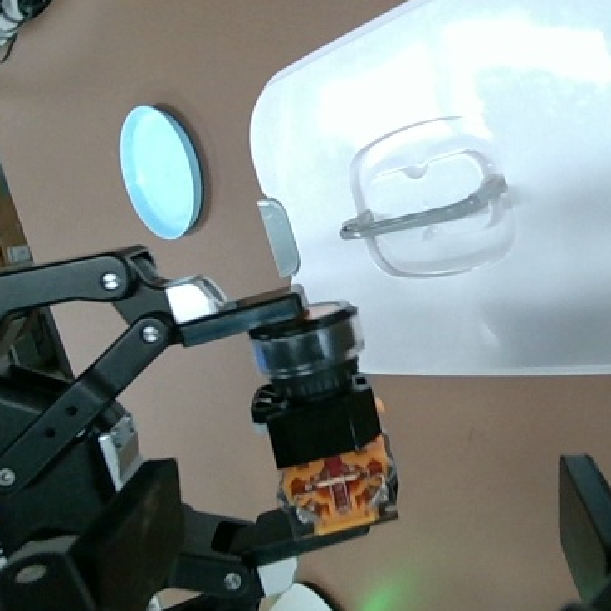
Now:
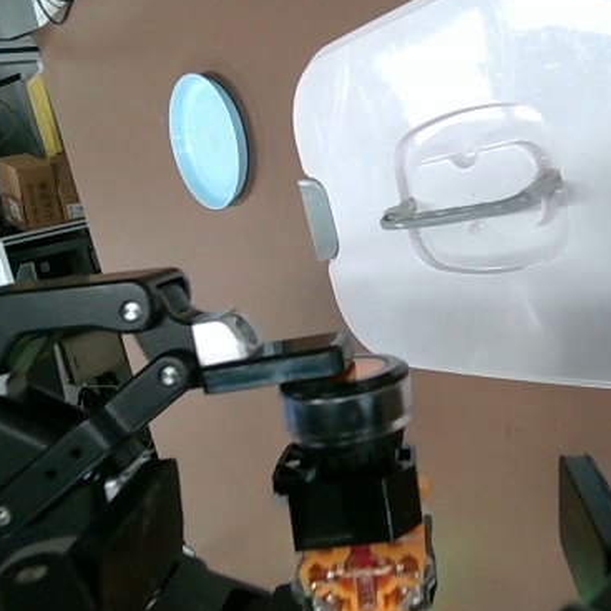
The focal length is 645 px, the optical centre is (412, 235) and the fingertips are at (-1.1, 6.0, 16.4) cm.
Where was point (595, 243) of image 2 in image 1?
[538, 240]
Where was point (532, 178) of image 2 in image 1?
[479, 183]
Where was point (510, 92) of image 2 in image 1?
[455, 106]
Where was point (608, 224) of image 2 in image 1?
[549, 222]
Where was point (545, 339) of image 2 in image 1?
[498, 333]
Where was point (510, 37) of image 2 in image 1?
[451, 56]
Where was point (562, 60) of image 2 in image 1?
[499, 75]
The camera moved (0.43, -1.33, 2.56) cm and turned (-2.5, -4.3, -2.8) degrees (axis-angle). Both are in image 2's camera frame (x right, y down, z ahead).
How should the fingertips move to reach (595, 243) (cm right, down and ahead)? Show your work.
In image 1: (538, 240)
Lens distortion: small
Without the rotation = (538, 240) rotated by (2.5, 4.3, 2.8) degrees = (589, 219)
Disparity in y = 219 - 243 = -24 px
Pixels from centre = 219 - 235 = -16 px
Depth = (focal length * move down - pixels from centre * move ahead) / disparity = (645 * (-1.33) - (-16) * 2.56) / (-24) = (-857.85 - (-40.96)) / (-24) = -816.89 / (-24) = 34.0 cm
Right of the camera = (x - centre x) * depth / focal length = (595 - 412) * 34.0 / 645 = 9.6 cm
Down from the camera = (y - centre y) * depth / focal length = (243 - 235) * 34.0 / 645 = 0.4 cm
From the fingertips = (right, down, depth) - fingertips = (9.6, 0.4, 34.0) - (-1.1, 6.0, 16.4) = (10.7, -5.6, 17.6) cm
Is that point where the fingertips would close? no
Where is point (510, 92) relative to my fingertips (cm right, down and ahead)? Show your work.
In image 1: (455, 106)
Lens distortion: small
Without the rotation = (455, 106) rotated by (2.5, 4.3, 2.8) degrees = (512, 79)
Disparity in y = 79 - 92 = -13 px
Pixels from centre = 79 - 235 = -156 px
Depth = (focal length * move down - pixels from centre * move ahead) / disparity = (645 * (-1.33) - (-156) * 2.56) / (-13) = (-857.85 - (-399.36)) / (-13) = -458.49 / (-13) = 35.3 cm
Right of the camera = (x - centre x) * depth / focal length = (510 - 412) * 35.3 / 645 = 5.4 cm
Down from the camera = (y - centre y) * depth / focal length = (92 - 235) * 35.3 / 645 = -7.8 cm
From the fingertips = (right, down, depth) - fingertips = (5.4, -7.8, 35.3) - (-1.1, 6.0, 16.4) = (6.5, -13.8, 18.9) cm
Is that point where the fingertips would close? no
